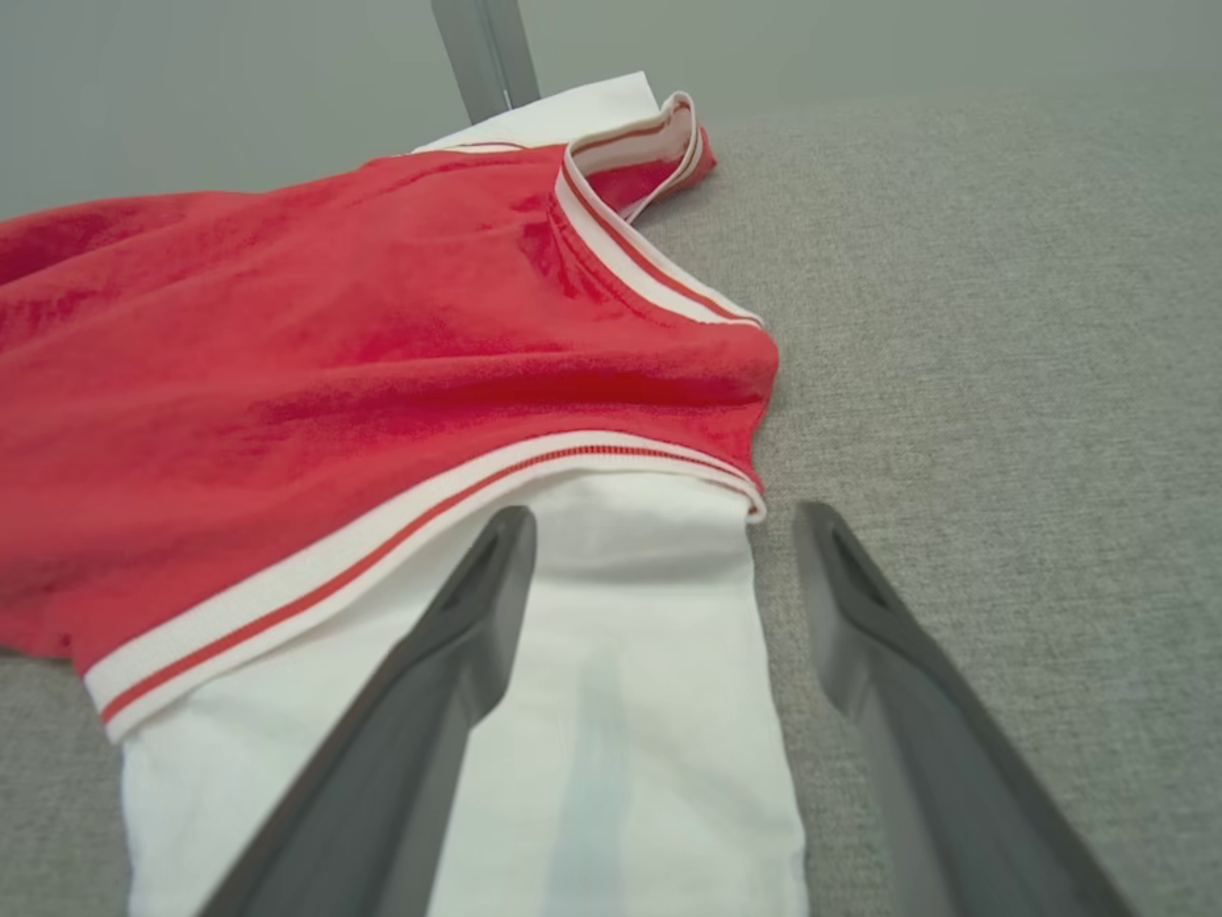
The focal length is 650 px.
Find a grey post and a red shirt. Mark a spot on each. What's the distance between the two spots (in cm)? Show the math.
Grey post: at (482, 46), depth ≈ 55.4 cm
Red shirt: at (259, 422), depth ≈ 17.0 cm
Offset in the image plane ≈ 35.7 cm
Depth offset = 55.4 - 17.0 = 38.4 cm
Straight-line distance = √(offset in the image plane² + depth offset²) = √(35.7² + 38.4²) = 52.4 cm
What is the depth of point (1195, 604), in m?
0.129
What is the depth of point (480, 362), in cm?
16.7
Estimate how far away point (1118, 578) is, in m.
0.134
